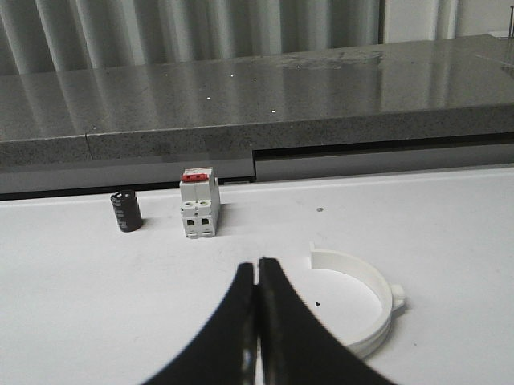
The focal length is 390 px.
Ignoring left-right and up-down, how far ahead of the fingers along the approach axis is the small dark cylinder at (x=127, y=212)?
Around 34cm

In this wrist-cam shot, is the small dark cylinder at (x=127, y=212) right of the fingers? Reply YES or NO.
NO

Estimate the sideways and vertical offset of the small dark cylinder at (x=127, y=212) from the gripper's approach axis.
16cm left; 13cm down

